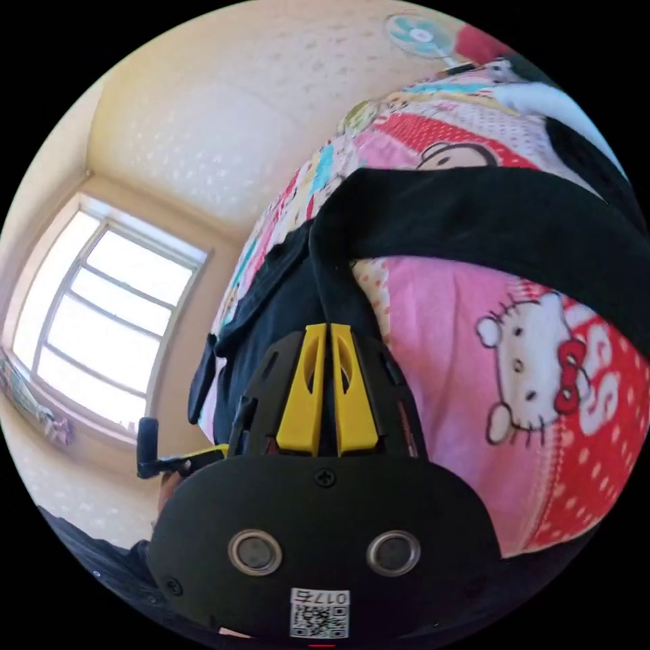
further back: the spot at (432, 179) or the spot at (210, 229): the spot at (210, 229)
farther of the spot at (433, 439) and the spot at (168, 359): the spot at (168, 359)
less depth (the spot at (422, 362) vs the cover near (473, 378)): the cover near (473, 378)
